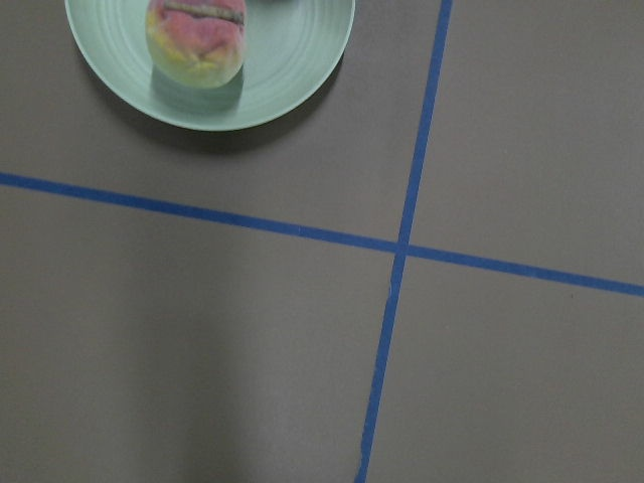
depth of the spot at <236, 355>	40.3 centimetres
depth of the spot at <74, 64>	38.7 centimetres
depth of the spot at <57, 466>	38.9 centimetres
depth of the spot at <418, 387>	41.8 centimetres
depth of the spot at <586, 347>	43.3 centimetres
